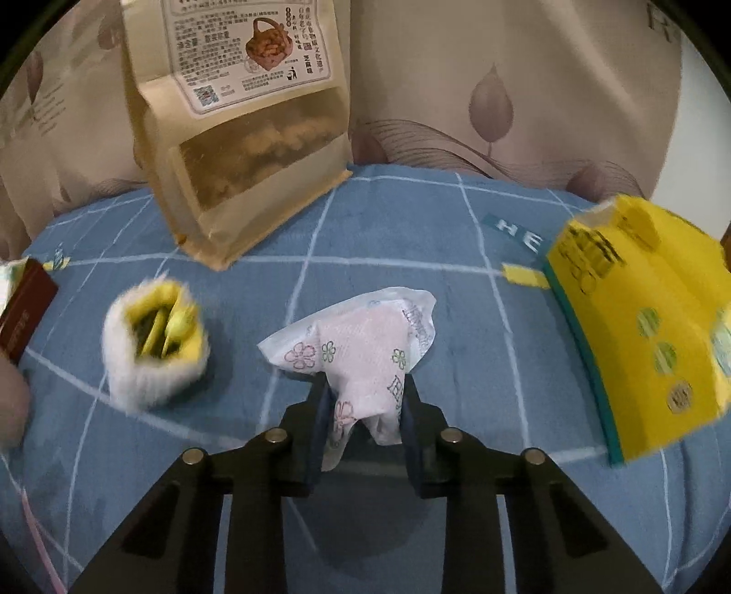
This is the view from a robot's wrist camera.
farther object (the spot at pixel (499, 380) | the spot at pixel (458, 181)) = The spot at pixel (458, 181).
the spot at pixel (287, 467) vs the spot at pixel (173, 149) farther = The spot at pixel (173, 149).
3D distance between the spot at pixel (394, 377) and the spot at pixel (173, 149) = 15.9 centimeters.
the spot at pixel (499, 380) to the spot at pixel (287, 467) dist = 10.8 centimeters.
